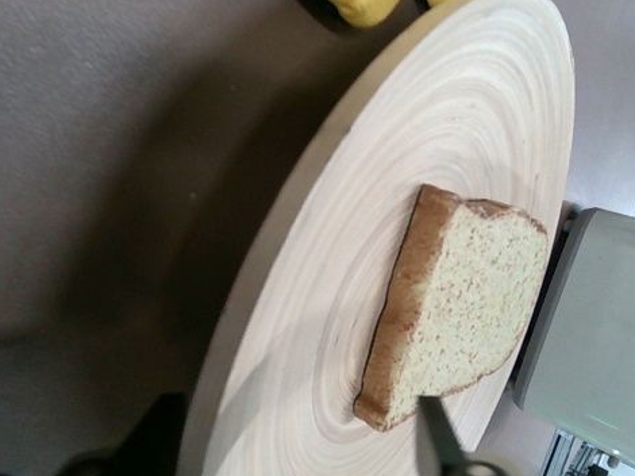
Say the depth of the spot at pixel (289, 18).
160 mm
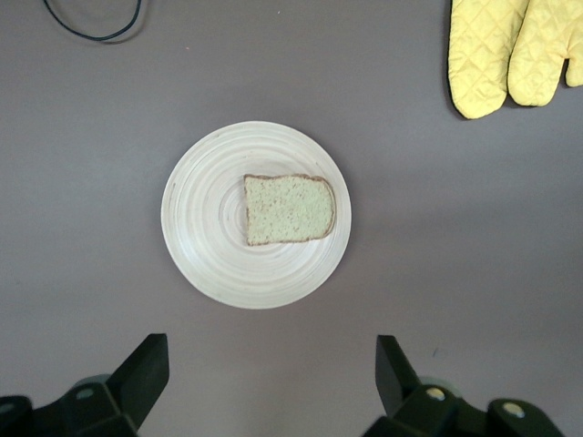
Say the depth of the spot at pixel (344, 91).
580 mm
